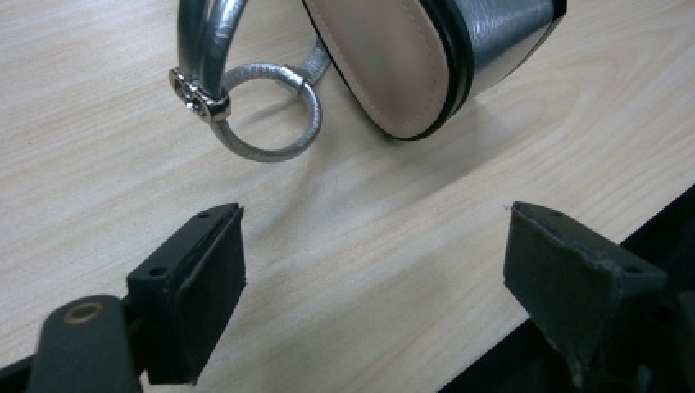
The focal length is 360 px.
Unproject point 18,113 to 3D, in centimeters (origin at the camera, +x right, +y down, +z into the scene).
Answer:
(-12.8, -3.2, 13.7)

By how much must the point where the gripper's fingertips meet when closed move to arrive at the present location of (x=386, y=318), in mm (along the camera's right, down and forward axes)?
(3, 32, 2)

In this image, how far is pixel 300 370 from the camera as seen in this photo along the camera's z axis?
0.107 meters

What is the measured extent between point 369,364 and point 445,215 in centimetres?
5.9

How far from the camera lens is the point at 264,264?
0.120 m

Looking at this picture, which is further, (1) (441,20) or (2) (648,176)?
(2) (648,176)

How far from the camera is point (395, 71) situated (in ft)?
0.379

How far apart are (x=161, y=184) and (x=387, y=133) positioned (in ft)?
0.291

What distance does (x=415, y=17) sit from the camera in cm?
10.1

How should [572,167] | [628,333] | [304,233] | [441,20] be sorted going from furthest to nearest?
[572,167]
[304,233]
[441,20]
[628,333]

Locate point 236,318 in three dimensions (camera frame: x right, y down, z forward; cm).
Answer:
(-3.5, 3.8, 11.2)

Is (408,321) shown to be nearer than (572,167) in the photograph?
Yes

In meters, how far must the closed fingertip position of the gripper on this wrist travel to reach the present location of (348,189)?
0.025

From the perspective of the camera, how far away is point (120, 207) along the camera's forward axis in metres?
0.124

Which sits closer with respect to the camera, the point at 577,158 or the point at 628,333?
the point at 628,333

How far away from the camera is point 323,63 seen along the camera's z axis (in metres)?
0.155

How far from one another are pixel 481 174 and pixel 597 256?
0.076 metres

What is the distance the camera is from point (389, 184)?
0.137 metres

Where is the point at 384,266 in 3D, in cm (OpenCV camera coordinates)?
(1.3, 2.4, 12.3)

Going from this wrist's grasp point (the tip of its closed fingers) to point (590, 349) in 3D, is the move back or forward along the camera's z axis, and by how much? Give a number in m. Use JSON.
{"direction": "back", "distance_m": 0.044}

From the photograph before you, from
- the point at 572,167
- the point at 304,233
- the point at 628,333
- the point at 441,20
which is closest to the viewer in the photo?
the point at 628,333

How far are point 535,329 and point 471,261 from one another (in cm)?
2.9

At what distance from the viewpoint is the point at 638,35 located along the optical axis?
185mm

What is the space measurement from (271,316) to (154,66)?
4.66 inches

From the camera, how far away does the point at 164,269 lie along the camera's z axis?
62 mm

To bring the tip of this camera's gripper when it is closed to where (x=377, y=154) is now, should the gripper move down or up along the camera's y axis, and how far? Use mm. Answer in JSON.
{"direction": "up", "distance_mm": 24}

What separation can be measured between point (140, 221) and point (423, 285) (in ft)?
0.328
